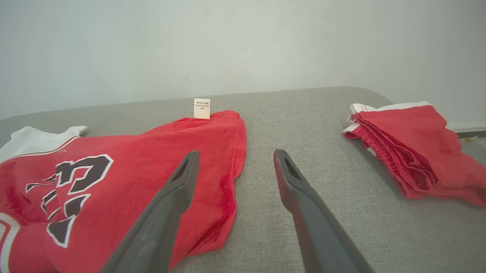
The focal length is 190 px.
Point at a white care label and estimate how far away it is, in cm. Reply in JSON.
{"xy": [201, 102], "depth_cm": 28.8}
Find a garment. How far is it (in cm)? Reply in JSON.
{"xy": [78, 190], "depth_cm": 14.5}
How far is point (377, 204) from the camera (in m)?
0.199
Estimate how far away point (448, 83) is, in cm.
55.8
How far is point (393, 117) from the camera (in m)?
0.233
